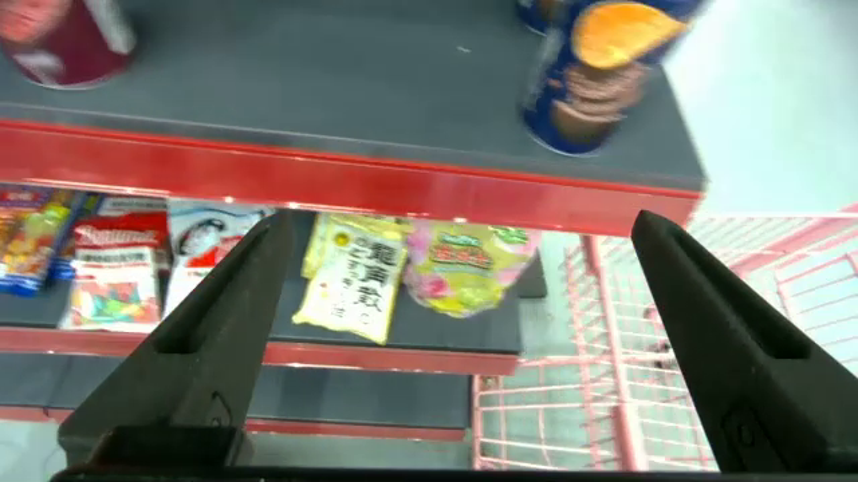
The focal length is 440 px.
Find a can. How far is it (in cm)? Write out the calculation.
Position in the image: (611, 38)
Endpoints: (551, 25), (642, 86)
Apparent size = √((642 − 551)² + (86 − 25)²) = 110 px
Real size ≈ 6.0 cm
Distance = focal length × real size / apparent size = 440 × 6.0 / 110 = 24.0 cm
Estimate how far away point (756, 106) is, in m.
1.957
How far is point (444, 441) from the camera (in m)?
0.986
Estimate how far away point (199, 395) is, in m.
0.074
